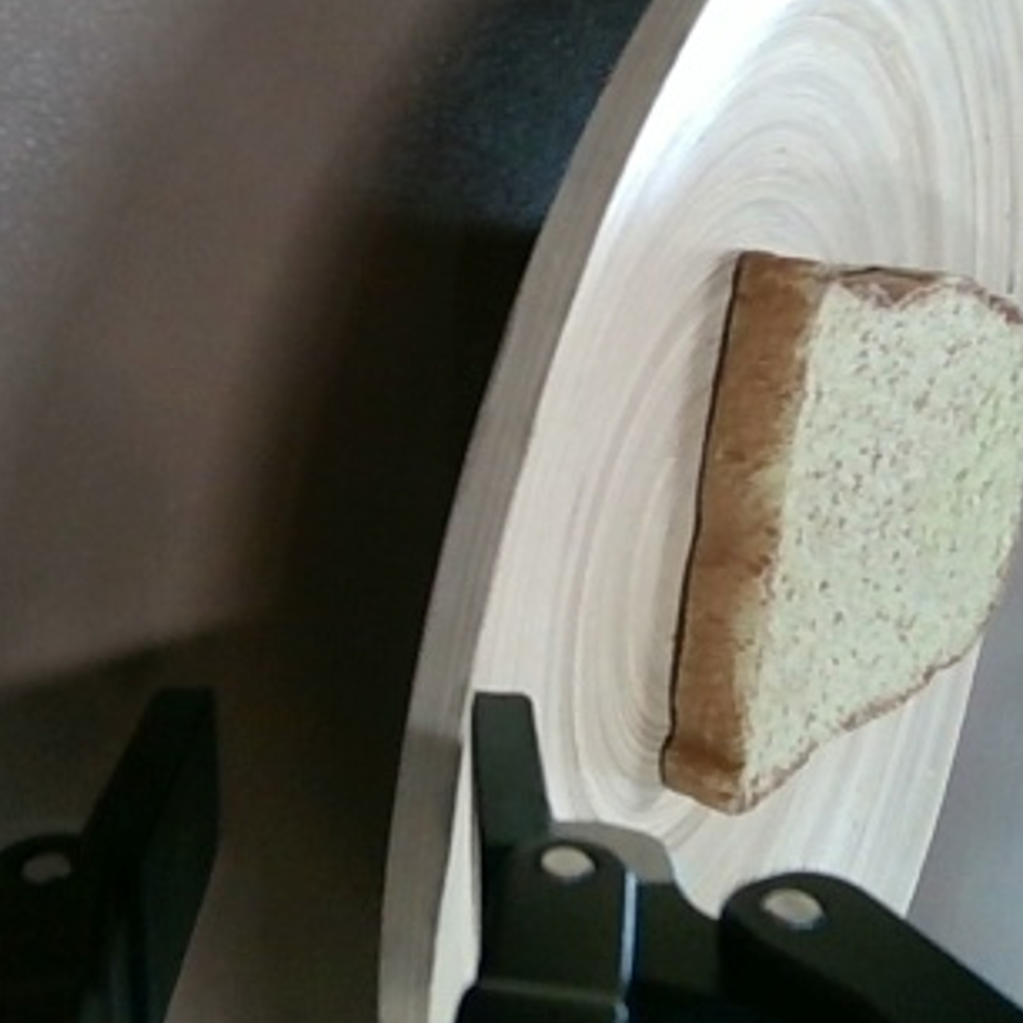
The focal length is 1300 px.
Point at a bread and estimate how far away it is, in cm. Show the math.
Position in the image: (864, 513)
Endpoints: (820, 745), (894, 273)
Span in pixels = √((894 - 820)² + (745 - 273)²) = 478 px
Physical span ≈ 11.0 cm
Depth = focal length · physical span / span in pixels = 1300 · 11.0 / 478 = 29.9 cm
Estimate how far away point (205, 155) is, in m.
0.16
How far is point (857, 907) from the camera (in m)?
0.11
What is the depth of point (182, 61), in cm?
15.6
